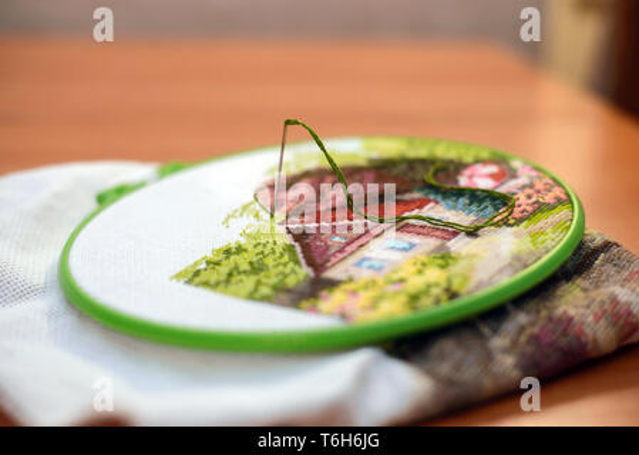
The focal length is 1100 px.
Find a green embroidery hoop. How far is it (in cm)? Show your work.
Pixel: (328, 334)
Endpoints: (80, 309), (571, 253)
Size in the image = sqrt((571 - 80)**2 + (309 - 253)**2) = 494 px
Actual size ~ 18.5 cm
Distance = focal length * actual size / size in the image = 1100 * 18.5 / 494 = 41.2 cm
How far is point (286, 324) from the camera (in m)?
0.411
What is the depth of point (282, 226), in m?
0.499
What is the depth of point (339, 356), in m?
0.412
